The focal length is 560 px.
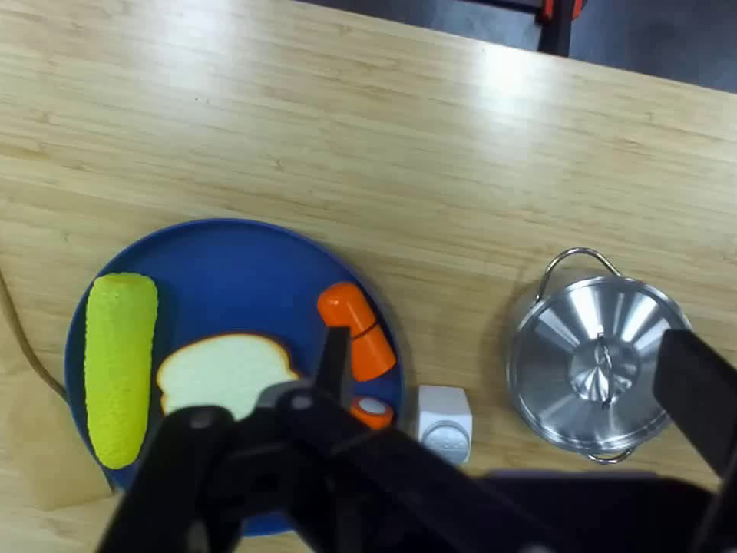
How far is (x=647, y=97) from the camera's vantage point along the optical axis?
36.4 centimetres

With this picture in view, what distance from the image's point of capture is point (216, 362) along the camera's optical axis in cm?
40.0

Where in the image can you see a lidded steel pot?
[596,365]

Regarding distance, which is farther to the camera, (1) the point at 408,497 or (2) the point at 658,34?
(2) the point at 658,34

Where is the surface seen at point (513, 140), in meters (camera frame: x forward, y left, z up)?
(0.376, -0.098, 0.092)

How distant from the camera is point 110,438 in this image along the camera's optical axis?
1.345 feet

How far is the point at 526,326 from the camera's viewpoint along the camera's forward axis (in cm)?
35.2

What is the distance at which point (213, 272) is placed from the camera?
0.406m

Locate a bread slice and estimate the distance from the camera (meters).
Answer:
[228,372], 0.400 meters

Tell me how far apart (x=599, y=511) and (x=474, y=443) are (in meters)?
0.366

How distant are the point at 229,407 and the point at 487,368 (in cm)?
19.0

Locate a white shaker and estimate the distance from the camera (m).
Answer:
[445,422], 0.360 m

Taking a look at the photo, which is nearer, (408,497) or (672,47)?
(408,497)

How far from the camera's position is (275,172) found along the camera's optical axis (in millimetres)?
391

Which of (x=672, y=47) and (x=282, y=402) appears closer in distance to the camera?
(x=282, y=402)

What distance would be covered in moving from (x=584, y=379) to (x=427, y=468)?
0.976 ft

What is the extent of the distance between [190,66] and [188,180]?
0.244 feet

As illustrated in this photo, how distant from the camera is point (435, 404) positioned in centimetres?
38.1

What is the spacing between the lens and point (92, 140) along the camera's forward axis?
39.4cm

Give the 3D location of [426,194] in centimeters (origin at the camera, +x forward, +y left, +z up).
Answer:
(38.8, -4.0, 5.7)
